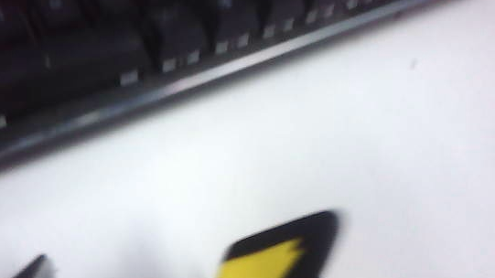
To line the gripper up with the keyboard at (137,13), it should move 17 millimeters to the left and 34 millimeters up.
